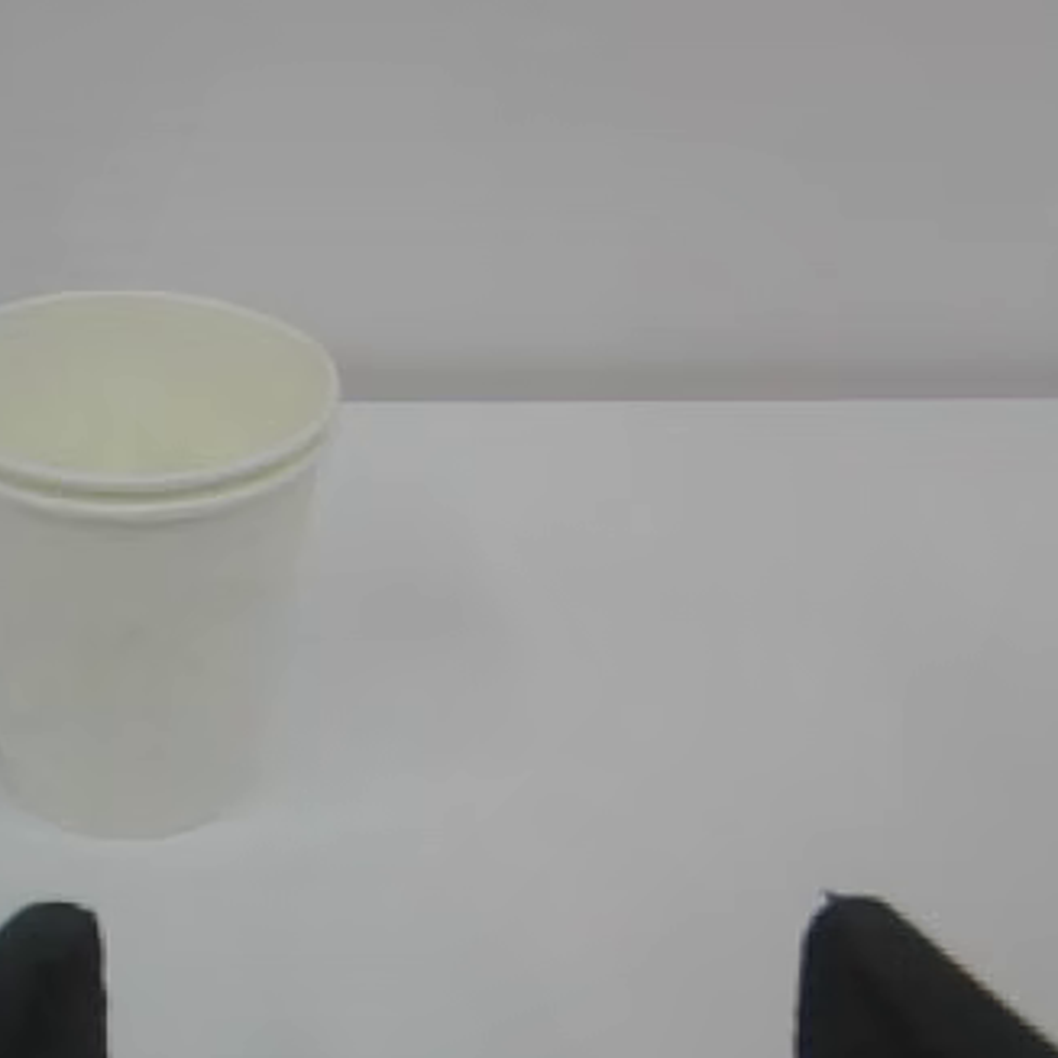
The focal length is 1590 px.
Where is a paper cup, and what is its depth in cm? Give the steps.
Pixel: (124, 441)
Endpoints: (33, 808), (147, 293)
Size in pixels = sqrt((147 - 33)**2 + (808 - 293)**2) = 527 px
Actual size ~ 10.2 cm
Distance = focal length * actual size / size in pixels = 1590 * 10.2 / 527 = 30.8 cm
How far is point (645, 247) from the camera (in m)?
0.474
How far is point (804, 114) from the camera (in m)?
0.454
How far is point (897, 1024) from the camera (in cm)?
9.8
